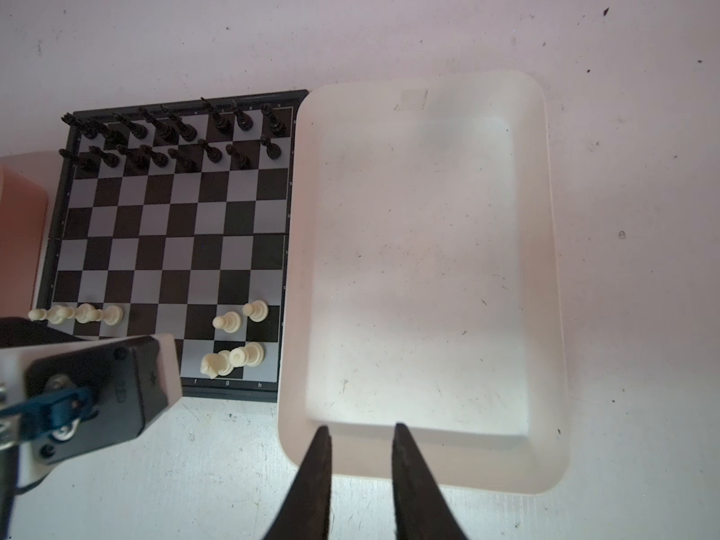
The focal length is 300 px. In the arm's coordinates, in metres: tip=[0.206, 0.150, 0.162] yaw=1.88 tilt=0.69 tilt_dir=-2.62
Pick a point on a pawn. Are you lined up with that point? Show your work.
Pawn: at (111, 158)
Where the gripper would land, going straight down: (387, 376)
Error right in the picture ≈ -0.253 m
Error up in the picture ≈ 0.184 m
Picture right, in the arm's axes = (cos(yaw), sin(yaw)) = (cos(1.88), sin(1.88)) = (-0.304, 0.953)
Picture up, in the arm's axes = (-sin(yaw), cos(yaw)) = (-0.953, -0.304)
Move = error right × picture right + error up × picture up = -0.253 × (-0.304, 0.953) + 0.184 × (-0.953, -0.304) = (-0.098, -0.297) m
Target = tip + move = (0.206, 0.150) + (-0.098, -0.297) = (0.108, -0.147) m
Distance to move = √((-0.098)² + (-0.297)²) = 0.313 m
Lined up (within 0.02 m)? 0.313 ≥ 0.02, so no
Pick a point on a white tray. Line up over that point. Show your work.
White tray: at (423, 338)
Where the gripper would land, going straight down: (387, 376)
Error right in the picture ≈ 0.030 m
Error up in the picture ≈ 0.027 m
Picture right, in the arm's axes = (cos(yaw), sin(yaw)) = (cos(1.88), sin(1.88)) = (-0.304, 0.953)
Picture up, in the arm's axes = (-sin(yaw), cos(yaw)) = (-0.953, -0.304)
Move = error right × picture right + error up × picture up = 0.030 × (-0.304, 0.953) + 0.027 × (-0.953, -0.304) = (-0.035, 0.020) m
Target = tip + move = (0.206, 0.150) + (-0.035, 0.020) = (0.171, 0.170) m
Distance to move = √((-0.035)² + 0.020²) = 0.040 m
Lined up to begin with (within 0.02 m)? 0.040 ≥ 0.02, so no
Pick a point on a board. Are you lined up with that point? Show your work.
Board: at (168, 242)
Where the gripper would land, going straight down: (387, 376)
Error right in the picture ≈ -0.189 m
Error up in the picture ≈ 0.105 m
Picture right, in the arm's axes = (cos(yaw), sin(yaw)) = (cos(1.88), sin(1.88)) = (-0.304, 0.953)
Picture up, in the arm's axes = (-sin(yaw), cos(yaw)) = (-0.953, -0.304)
Move = error right × picture right + error up × picture up = -0.189 × (-0.304, 0.953) + 0.105 × (-0.953, -0.304) = (-0.043, -0.212) m
Target = tip + move = (0.206, 0.150) + (-0.043, -0.212) = (0.163, -0.062) m
Distance to move = √((-0.043)² + (-0.212)²) = 0.216 m
Lined up (within 0.02 m)? 0.216 ≥ 0.02, so no
